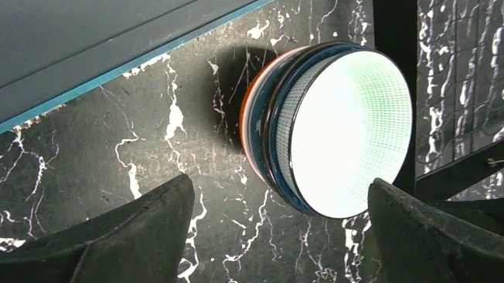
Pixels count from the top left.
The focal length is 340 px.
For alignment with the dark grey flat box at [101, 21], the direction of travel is left.
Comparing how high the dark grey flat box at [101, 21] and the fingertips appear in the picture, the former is higher.
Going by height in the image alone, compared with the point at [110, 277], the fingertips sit higher.
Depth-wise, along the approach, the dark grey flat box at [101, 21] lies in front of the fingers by 3.6 in.
